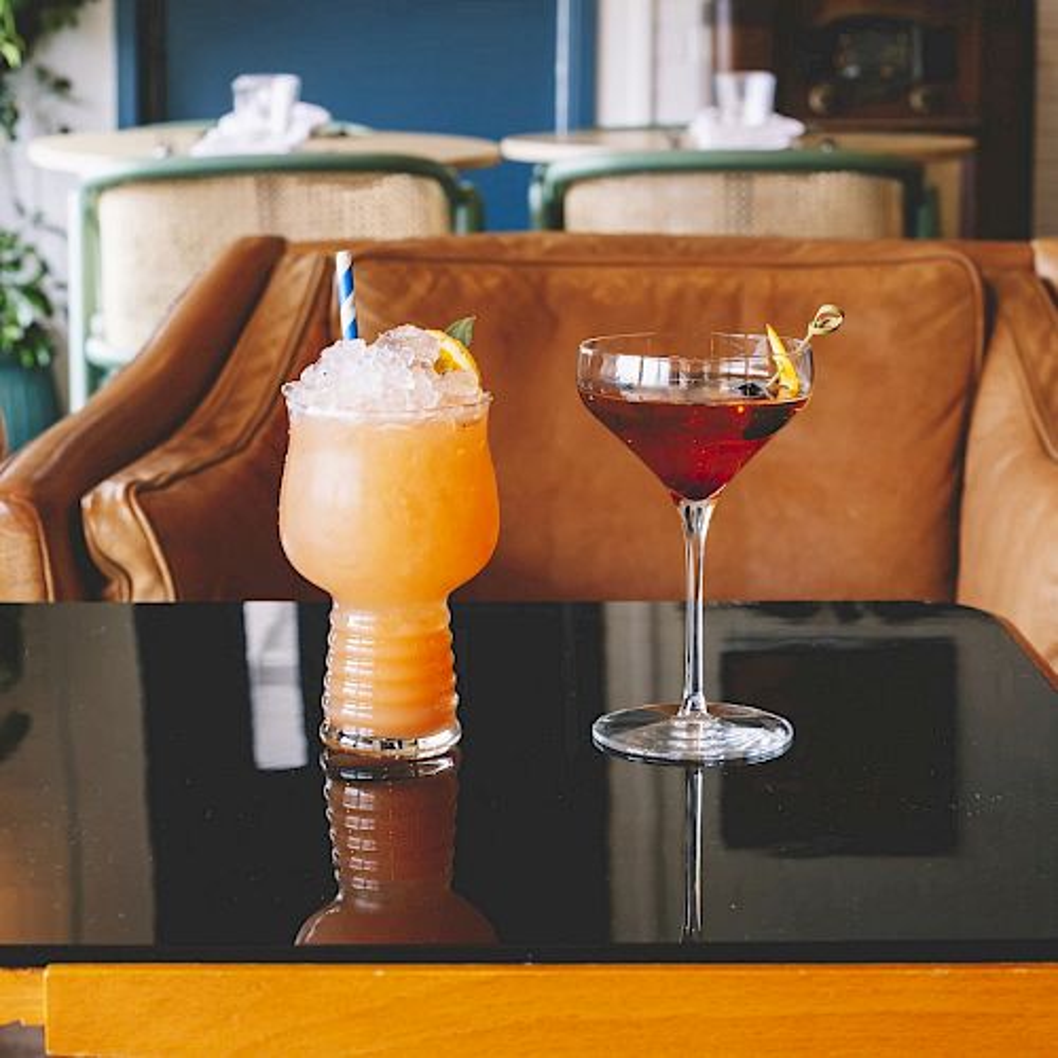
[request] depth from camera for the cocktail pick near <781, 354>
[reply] 1.43 metres
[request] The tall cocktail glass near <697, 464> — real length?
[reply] 0.19 metres
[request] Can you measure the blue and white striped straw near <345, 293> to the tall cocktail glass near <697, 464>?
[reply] 0.18 metres
